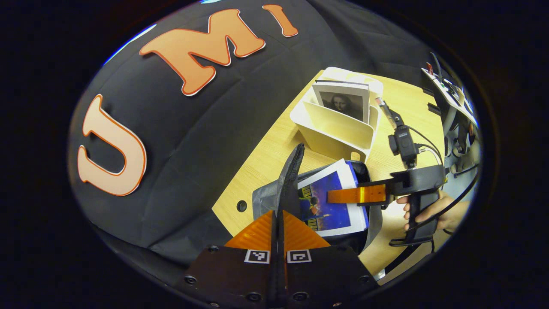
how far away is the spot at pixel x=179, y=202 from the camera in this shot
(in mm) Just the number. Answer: 422
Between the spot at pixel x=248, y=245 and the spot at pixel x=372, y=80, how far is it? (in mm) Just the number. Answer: 634
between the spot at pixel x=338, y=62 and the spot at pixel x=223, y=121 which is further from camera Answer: spot at pixel x=338, y=62
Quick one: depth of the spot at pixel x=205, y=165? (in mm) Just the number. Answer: 467
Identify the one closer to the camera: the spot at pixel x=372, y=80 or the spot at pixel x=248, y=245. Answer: spot at pixel x=248, y=245
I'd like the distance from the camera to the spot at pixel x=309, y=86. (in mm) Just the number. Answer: 661
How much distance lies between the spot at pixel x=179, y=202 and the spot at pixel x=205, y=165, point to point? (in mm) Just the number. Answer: 211
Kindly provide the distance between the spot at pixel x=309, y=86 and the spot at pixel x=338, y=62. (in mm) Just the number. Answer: 393
